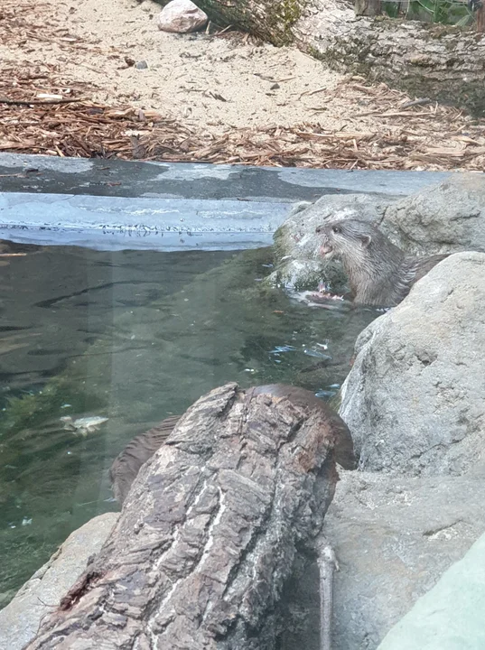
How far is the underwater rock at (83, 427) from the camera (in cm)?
351.2
